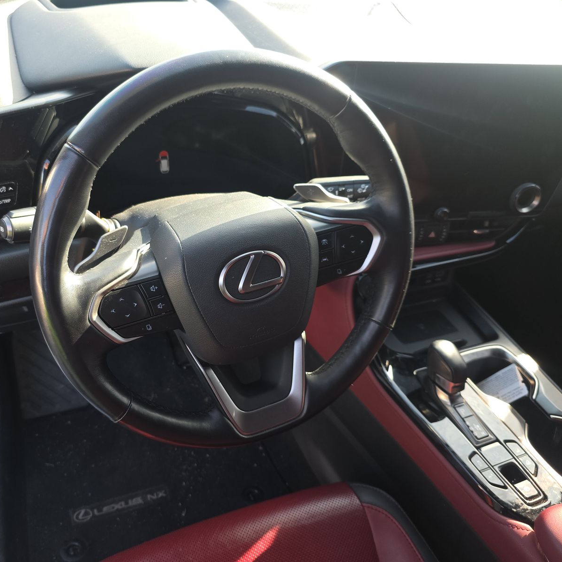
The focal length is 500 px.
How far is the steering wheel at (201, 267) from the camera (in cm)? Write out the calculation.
Opposite edges: (221, 51), (221, 447)
Physical size ≈ 38.9 cm
Size in the image = 447 − 51 = 396 px
Depth = focal length × physical size ÷ size in the image = 500 × 38.9 ÷ 396 = 49.1 cm
